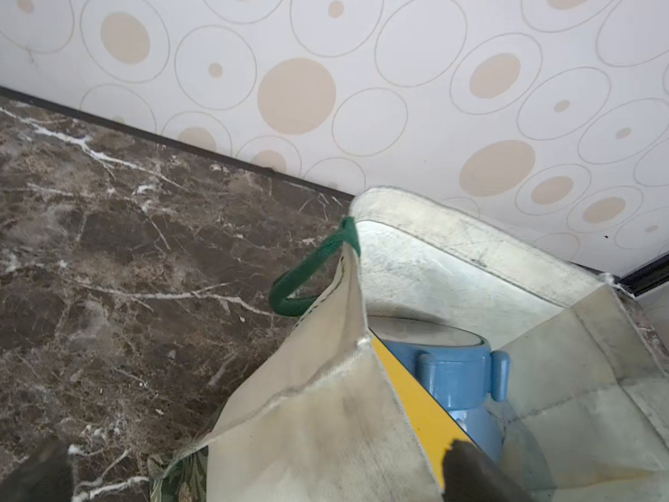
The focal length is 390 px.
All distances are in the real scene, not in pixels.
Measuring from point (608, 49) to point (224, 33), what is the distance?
455 millimetres

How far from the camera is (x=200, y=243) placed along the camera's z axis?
43.3 centimetres

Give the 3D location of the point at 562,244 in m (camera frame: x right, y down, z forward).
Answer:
(0.404, -0.012, 0.813)

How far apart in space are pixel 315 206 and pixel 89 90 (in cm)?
34.0

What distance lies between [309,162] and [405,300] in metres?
0.341

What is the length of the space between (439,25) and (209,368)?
439 mm

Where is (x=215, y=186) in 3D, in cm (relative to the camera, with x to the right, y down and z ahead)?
(-15.9, -8.0, 49.1)

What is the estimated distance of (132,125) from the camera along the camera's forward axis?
0.504 meters

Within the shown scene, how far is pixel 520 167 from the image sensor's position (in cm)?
66.0

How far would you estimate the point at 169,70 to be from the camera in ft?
1.507

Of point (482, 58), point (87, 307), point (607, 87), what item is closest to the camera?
point (87, 307)

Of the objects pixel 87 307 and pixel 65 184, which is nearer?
pixel 87 307

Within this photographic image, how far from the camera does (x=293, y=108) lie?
0.529 meters

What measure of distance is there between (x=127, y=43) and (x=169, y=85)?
67 millimetres

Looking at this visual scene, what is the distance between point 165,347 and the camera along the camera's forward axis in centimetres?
35.1

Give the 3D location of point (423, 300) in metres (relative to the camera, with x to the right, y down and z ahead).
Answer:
(0.064, 0.035, 0.319)

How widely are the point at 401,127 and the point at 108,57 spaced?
15.76 inches

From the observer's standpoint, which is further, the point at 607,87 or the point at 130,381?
the point at 607,87

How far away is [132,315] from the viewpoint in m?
0.350

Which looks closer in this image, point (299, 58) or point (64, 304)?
point (64, 304)

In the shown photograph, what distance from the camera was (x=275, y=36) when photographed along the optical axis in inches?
17.92

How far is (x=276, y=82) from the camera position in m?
0.499

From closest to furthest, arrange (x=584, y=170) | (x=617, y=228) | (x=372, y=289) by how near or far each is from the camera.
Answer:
(x=372, y=289), (x=584, y=170), (x=617, y=228)
